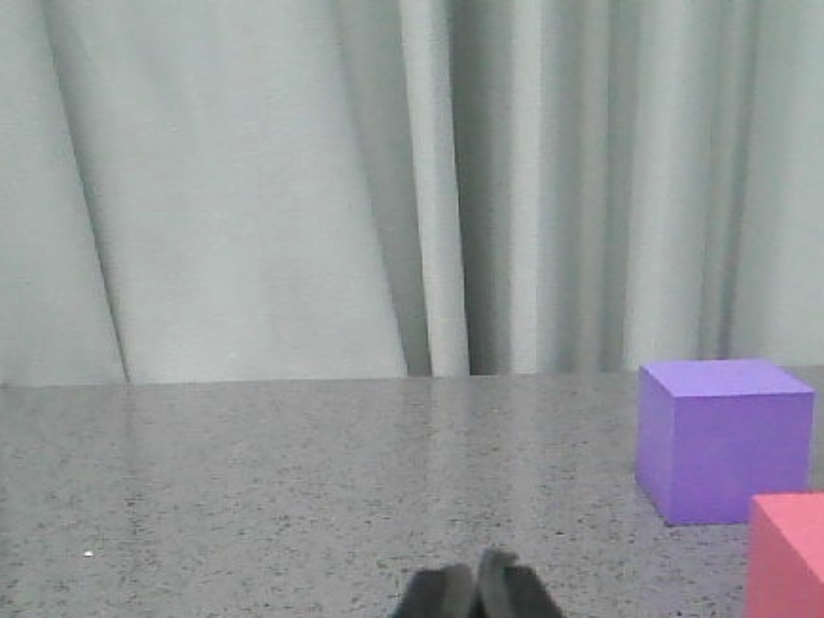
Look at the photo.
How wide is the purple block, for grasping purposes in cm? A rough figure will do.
8 cm.

